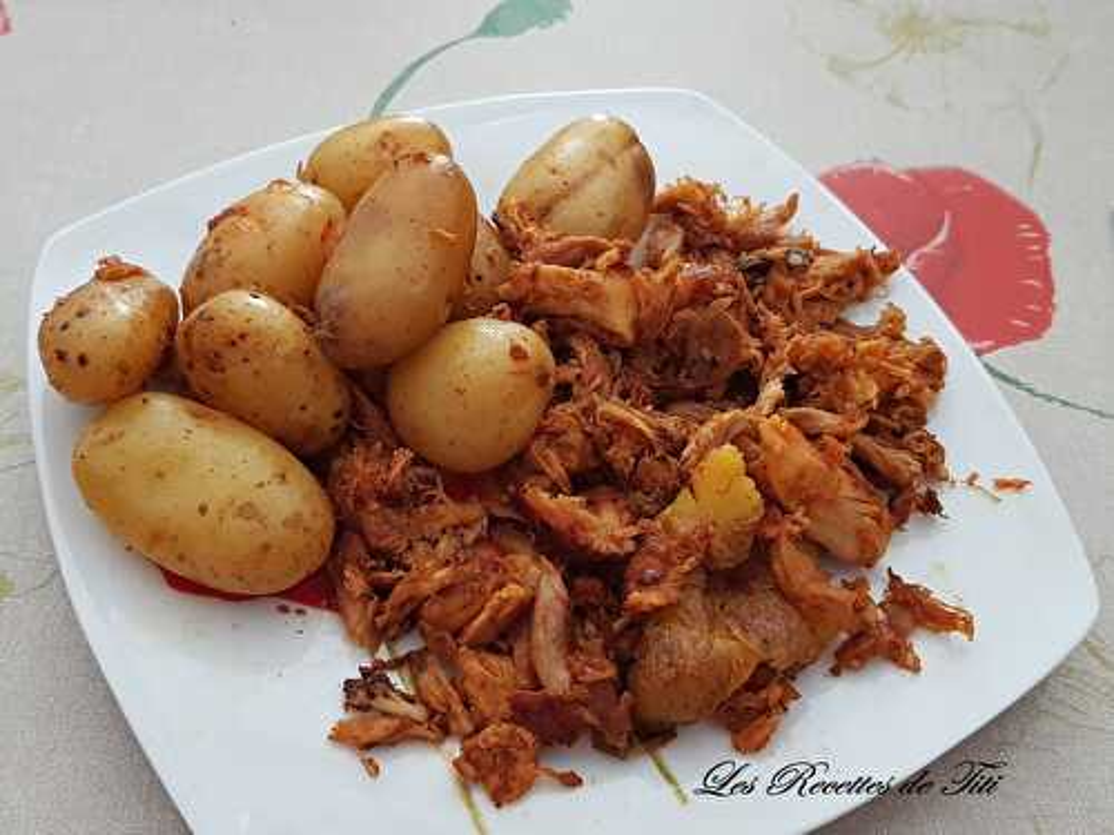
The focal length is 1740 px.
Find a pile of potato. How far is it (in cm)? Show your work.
Position in the image: (319, 344)
Opposite edges: (83, 490), (640, 143)
Size in the image = sqrt((640 - 83)**2 + (490 - 143)**2) = 656 px
Real size ~ 16.1 cm
Depth = focal length * real size / size in the image = 1740 * 16.1 / 656 = 42.7 cm
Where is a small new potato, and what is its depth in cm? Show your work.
Position in the image: (203, 495)
Opposite edges: (83, 433), (326, 555)
Size in the image = sqrt((326 - 83)**2 + (555 - 433)**2) = 272 px
Real size ~ 6.5 cm
Depth = focal length * real size / size in the image = 1740 * 6.5 / 272 = 41.6 cm
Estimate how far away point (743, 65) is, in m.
0.638
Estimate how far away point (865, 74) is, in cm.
64.0
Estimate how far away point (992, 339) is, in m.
0.537
